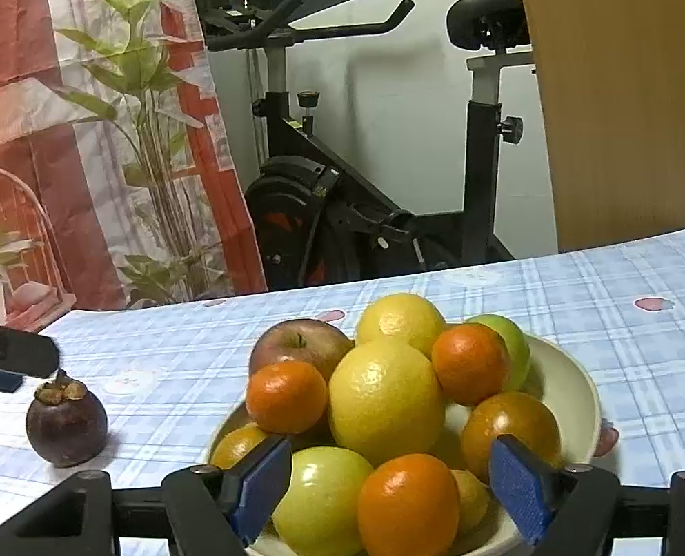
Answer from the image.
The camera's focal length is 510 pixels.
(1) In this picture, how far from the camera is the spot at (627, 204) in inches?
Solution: The spot at (627, 204) sits about 20.8 inches away.
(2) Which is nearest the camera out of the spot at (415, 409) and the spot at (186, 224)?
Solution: The closer one is the spot at (415, 409).
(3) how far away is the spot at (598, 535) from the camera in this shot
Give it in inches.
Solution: 2.5 inches.
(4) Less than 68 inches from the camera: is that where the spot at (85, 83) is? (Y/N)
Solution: Y.
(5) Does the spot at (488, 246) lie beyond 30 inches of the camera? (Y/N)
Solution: Y.
